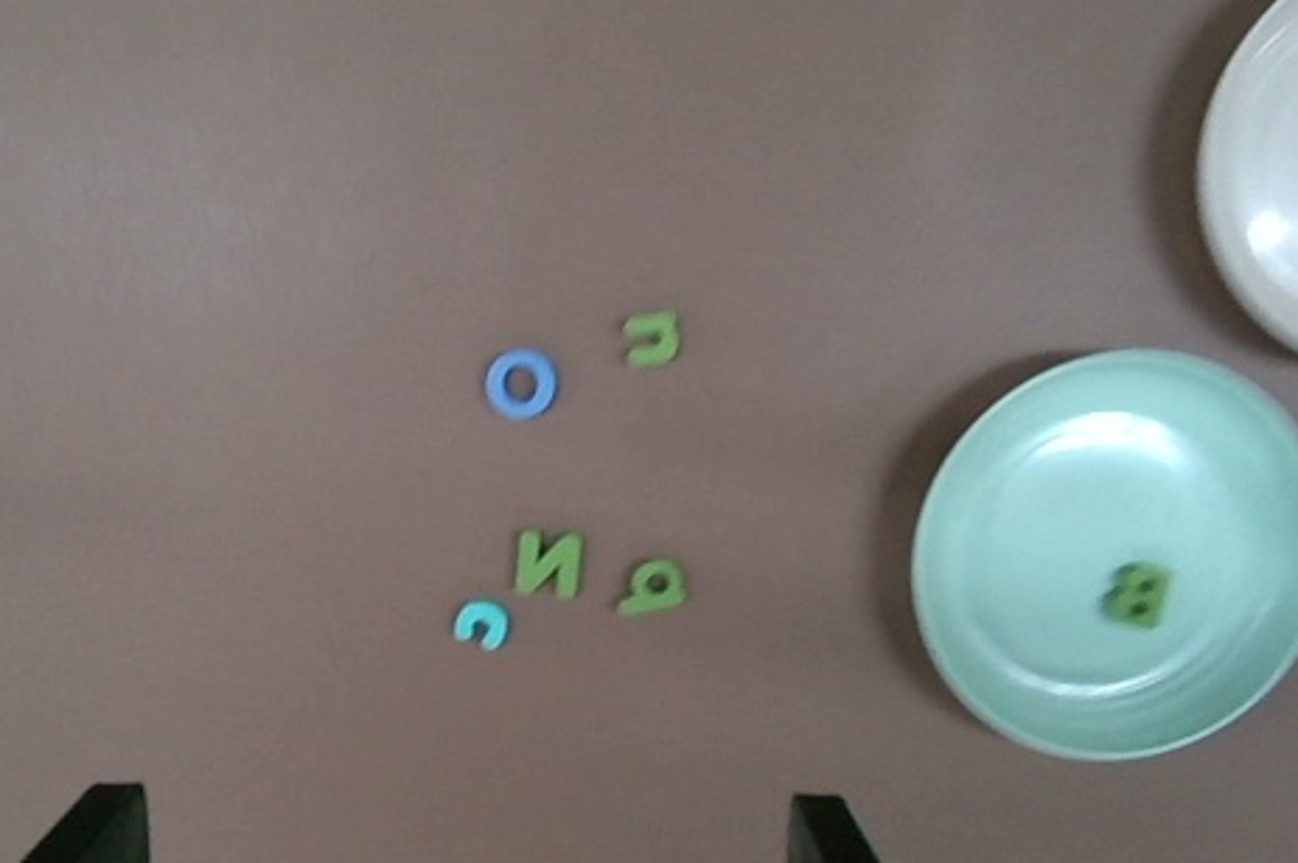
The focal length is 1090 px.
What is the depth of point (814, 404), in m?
0.53
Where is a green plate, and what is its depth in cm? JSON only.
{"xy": [1125, 533], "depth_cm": 53.2}
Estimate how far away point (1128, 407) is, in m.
0.52
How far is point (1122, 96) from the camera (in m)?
0.52
